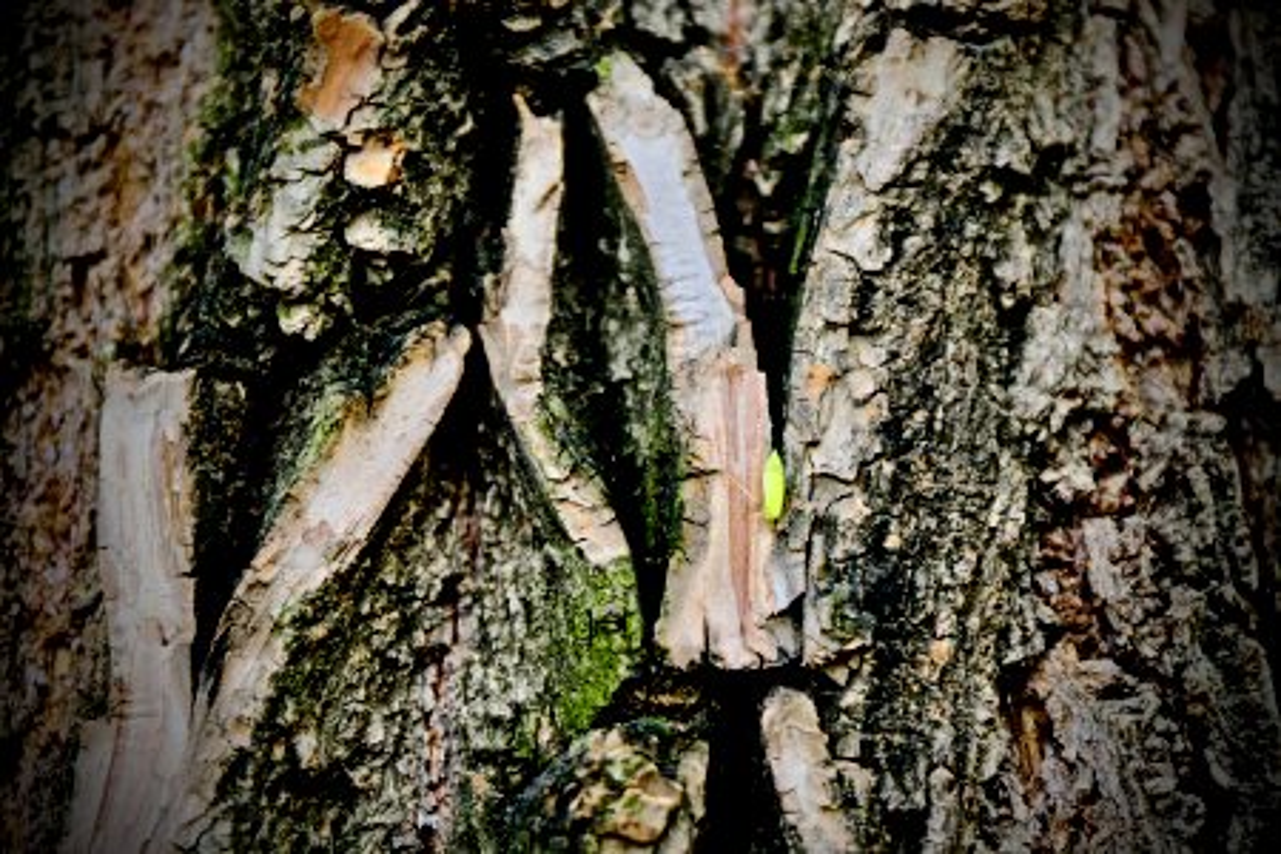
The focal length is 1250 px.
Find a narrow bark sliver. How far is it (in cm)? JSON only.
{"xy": [701, 391], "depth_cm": 29.1}
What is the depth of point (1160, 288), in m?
0.31
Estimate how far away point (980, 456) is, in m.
0.30
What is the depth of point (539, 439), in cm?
28.9
